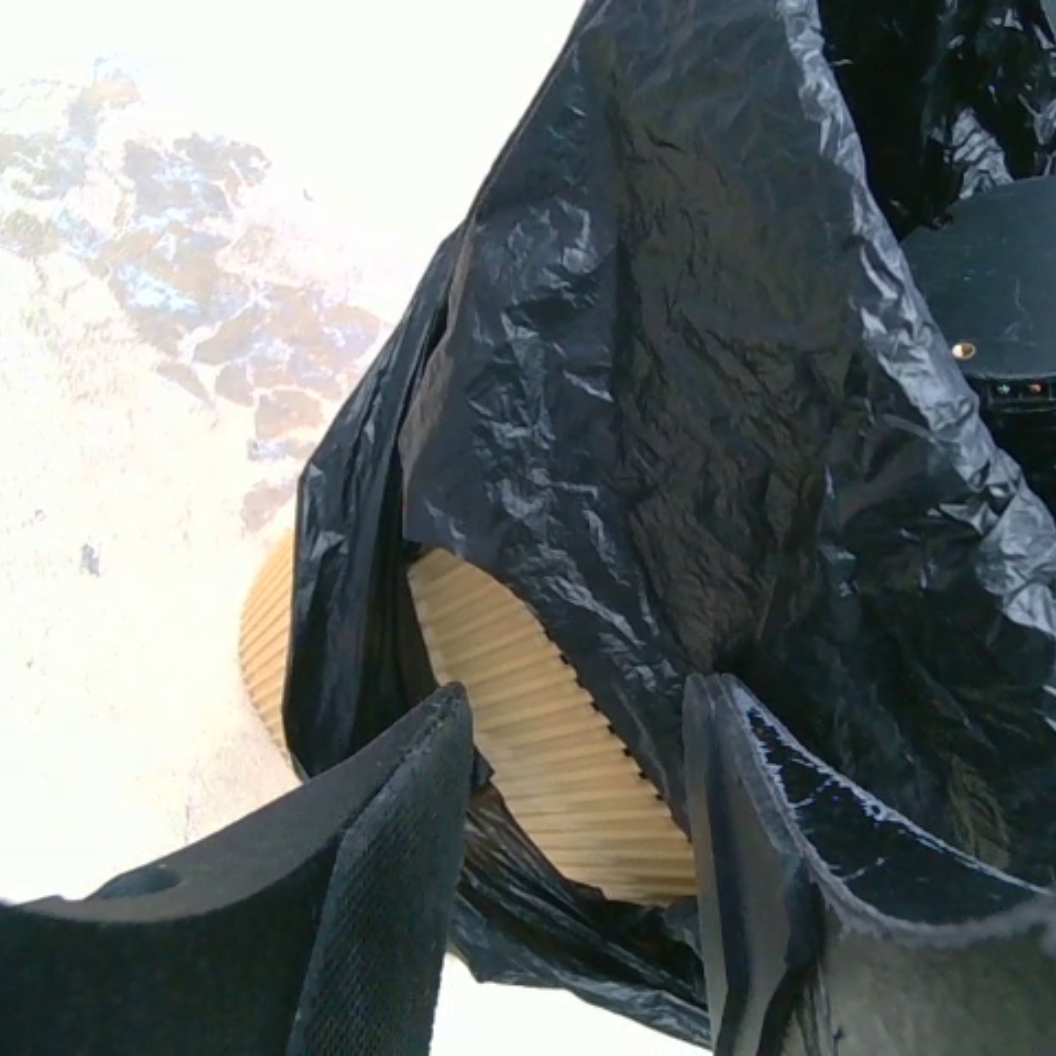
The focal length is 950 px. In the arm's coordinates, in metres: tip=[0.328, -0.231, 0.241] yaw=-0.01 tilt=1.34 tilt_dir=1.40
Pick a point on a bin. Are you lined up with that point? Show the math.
Bin: pixel (544, 749)
Spot straight below the gripper: (593, 691)
Error right in the picture ≈ 0.005 m (as if seen from straight overhead; perspective puts the point's pixel left of the landing spot)
Error up in the picture ≈ -0.004 m
Picture right, in the arm's axes = (cos(yaw), sin(yaw)) = (cos(-0.01), sin(-0.01)) = (1.000, -0.010)
Picture up, in the arm's axes = (-sin(yaw), cos(yaw)) = (0.010, 1.000)
Move = error right × picture right + error up × picture up = 0.005 × (1.000, -0.010) + (-0.004) × (0.010, 1.000) = (0.005, -0.004) m
Target = tip + move = (0.328, -0.231) + (0.005, -0.004) = (0.333, -0.235) m
Length of the move = √(0.005² + (-0.004)²) = 0.006 m
Lined up (within 0.02 m)? 0.006 < 0.02, so yes
